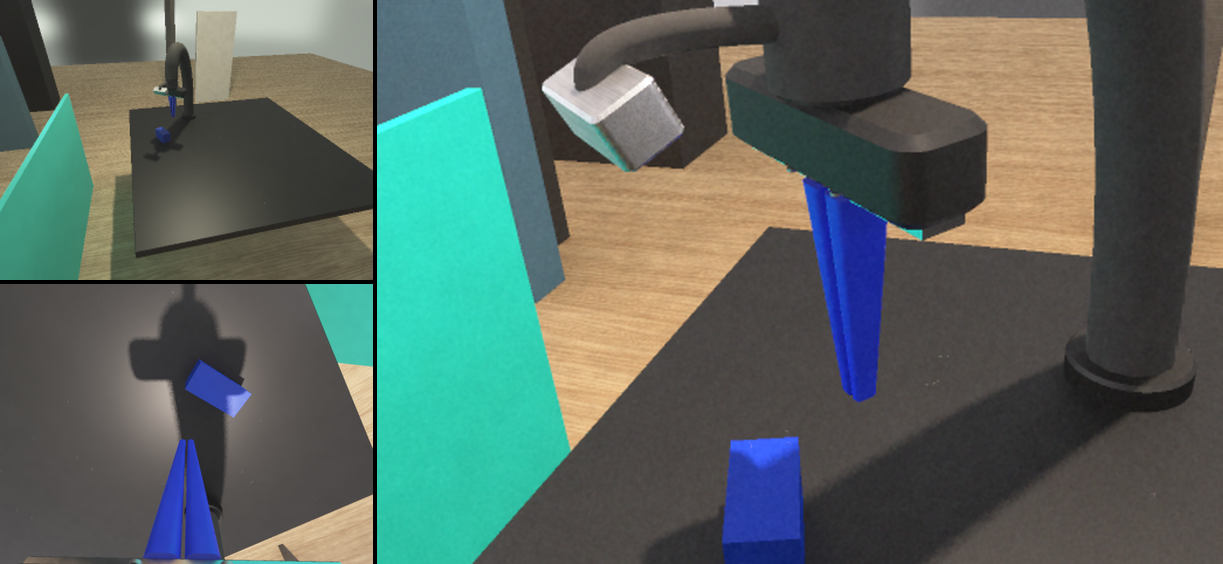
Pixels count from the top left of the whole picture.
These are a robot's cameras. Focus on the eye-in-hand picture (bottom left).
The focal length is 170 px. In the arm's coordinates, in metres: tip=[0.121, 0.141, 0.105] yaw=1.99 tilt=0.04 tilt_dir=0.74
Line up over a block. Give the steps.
Block: pixel (216, 389)
Going straight down, the gripper lands at: (186, 406)
Gap right in the picture ≈ 0.040 m
Gap up in the picture ≈ 0.041 m
Picture right, in the arm's axes = (cos(yaw), sin(yaw)) = (cos(1.99), sin(1.99)) = (-0.407, 0.913)
Picture up, in the arm's axes = (-sin(yaw), cos(yaw)) = (-0.913, -0.407)
Move = gap right × picture right + gap up × picture up = 0.040 × (-0.407, 0.913) + 0.041 × (-0.913, -0.407) = (-0.054, 0.020) m
Target = tip + move = (0.121, 0.141) + (-0.054, 0.020) = (0.067, 0.161) m
Distance to move = √((-0.054)² + 0.020²) = 0.058 m
Lined up before moving (within 0.02 m)? 0.058 ≥ 0.02, so no
